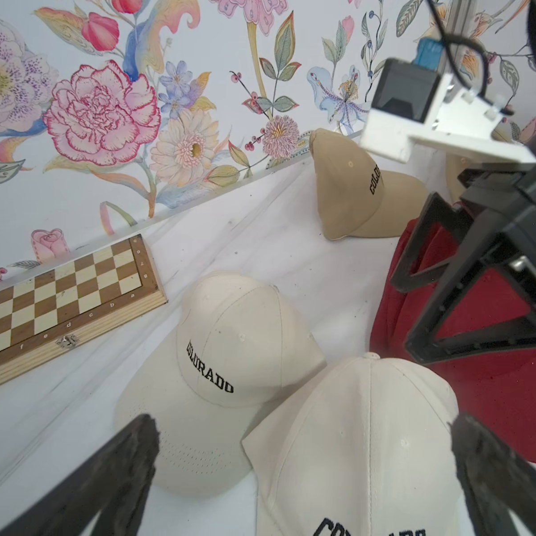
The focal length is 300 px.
To bring the tan cap @ column 368, row 199 over to the wooden chessboard @ column 13, row 330, does the robot need to move it down or up in the image? Format: JSON
Answer: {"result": "down"}
Is the gripper to the right or left of the wooden chessboard @ column 13, row 330 in the image? Format: JSON
Answer: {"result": "right"}
Measured against the tan cap @ column 368, row 199, does the wooden chessboard @ column 13, row 330 sit left or right in the frame? Format: JSON
Answer: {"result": "left"}
